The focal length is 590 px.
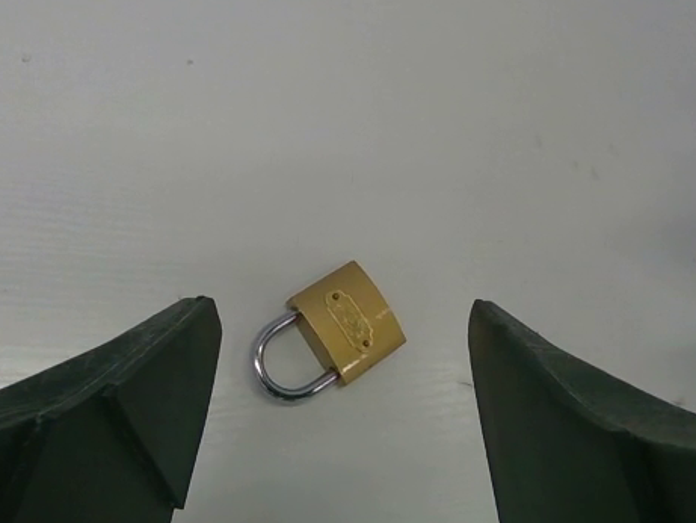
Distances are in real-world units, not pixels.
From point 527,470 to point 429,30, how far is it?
1.102ft

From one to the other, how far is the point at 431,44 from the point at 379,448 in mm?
247

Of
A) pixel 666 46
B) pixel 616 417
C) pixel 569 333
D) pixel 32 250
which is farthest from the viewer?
pixel 666 46

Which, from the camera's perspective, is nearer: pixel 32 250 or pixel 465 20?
pixel 32 250

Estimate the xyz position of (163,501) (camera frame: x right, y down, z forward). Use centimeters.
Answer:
(-3.5, 4.5, 11.3)

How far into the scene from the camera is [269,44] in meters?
0.327

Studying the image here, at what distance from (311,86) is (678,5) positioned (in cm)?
37.0

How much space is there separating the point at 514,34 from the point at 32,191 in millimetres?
320

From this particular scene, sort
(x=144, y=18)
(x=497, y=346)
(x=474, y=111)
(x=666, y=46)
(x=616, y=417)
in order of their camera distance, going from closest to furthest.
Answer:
(x=616, y=417), (x=497, y=346), (x=144, y=18), (x=474, y=111), (x=666, y=46)

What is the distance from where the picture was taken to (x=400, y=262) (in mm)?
315

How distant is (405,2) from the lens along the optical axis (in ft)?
1.232

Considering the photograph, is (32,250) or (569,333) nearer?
(32,250)

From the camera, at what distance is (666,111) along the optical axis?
17.37 inches

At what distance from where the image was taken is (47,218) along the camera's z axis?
0.258 m

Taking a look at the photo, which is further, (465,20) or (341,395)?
(465,20)

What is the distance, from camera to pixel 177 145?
0.949ft

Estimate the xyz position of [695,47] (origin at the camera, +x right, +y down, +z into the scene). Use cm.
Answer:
(29.3, -18.0, 48.3)

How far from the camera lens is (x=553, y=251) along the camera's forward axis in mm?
356

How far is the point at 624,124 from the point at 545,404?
1.288ft

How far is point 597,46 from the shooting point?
0.435 m

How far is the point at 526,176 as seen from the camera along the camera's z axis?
0.367m

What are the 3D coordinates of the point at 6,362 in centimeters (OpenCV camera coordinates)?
(-13.5, 4.0, 23.6)

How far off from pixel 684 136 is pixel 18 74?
0.443m
